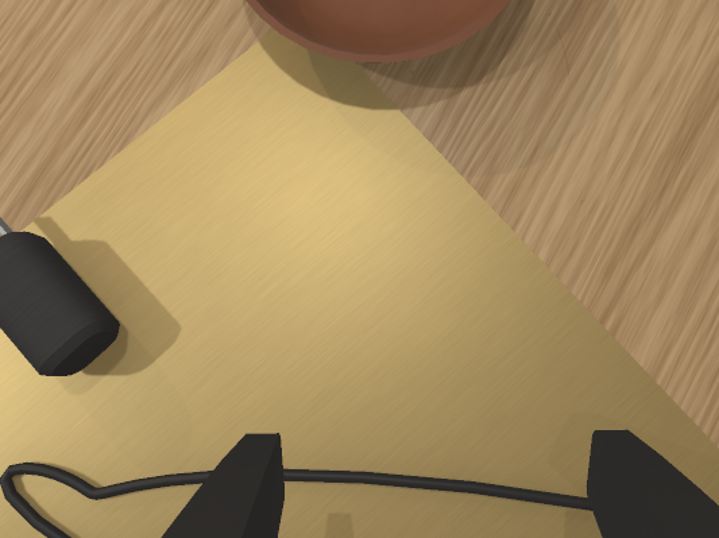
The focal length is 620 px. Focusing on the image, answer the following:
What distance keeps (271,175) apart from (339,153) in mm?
27

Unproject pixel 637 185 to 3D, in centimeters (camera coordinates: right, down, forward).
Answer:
(10.3, -3.1, 22.6)

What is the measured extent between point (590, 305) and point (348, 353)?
8.9cm

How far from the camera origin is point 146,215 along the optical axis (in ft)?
0.770

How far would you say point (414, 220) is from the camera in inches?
8.99

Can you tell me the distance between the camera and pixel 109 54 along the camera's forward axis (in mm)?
246

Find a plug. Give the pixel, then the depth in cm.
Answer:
(38, 301), 20.5 cm

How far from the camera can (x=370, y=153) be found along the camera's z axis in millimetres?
234

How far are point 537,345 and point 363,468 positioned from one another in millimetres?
75

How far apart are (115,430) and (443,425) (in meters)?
0.115

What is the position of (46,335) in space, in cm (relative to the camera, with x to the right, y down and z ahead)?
(-10.0, 2.1, 20.3)

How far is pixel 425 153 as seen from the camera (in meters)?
0.232

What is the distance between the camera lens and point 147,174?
0.237m

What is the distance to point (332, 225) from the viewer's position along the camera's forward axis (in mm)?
230

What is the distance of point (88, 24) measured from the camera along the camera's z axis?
0.249 meters
